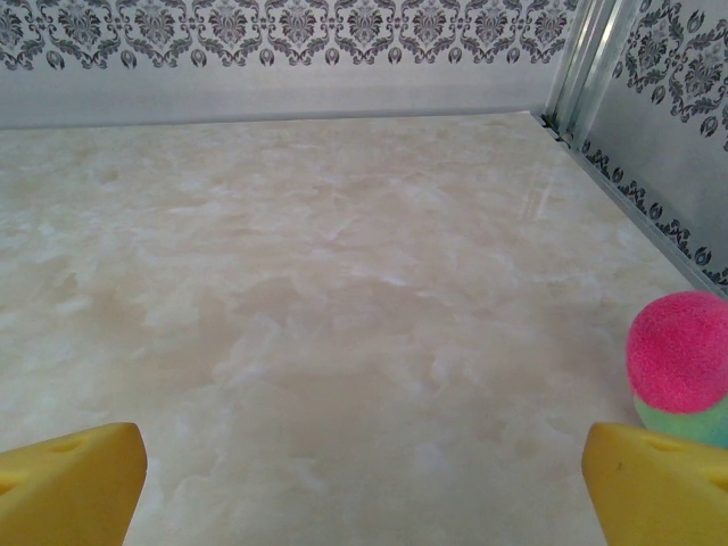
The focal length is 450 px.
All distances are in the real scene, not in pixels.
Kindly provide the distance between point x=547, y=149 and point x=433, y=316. approx 23 cm
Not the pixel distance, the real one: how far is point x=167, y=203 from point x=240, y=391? My estimate is 17 cm.
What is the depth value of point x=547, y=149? Roughly 39 cm from the viewpoint.
